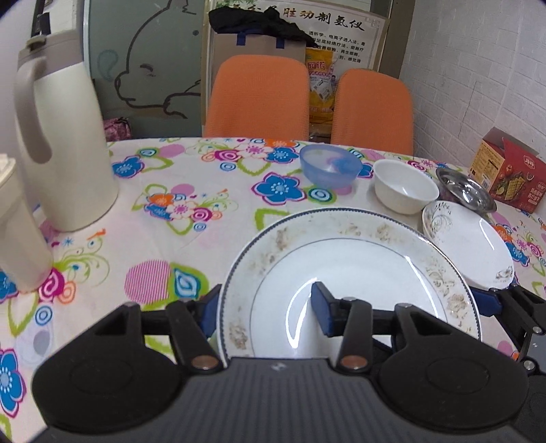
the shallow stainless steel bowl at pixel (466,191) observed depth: 41.4 cm
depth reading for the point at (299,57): 97.6 cm
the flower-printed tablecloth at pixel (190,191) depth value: 35.0 cm
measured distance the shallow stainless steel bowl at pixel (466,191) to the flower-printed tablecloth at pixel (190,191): 51.0 cm
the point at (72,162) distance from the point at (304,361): 31.7 cm
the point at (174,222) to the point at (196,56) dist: 125.9 cm
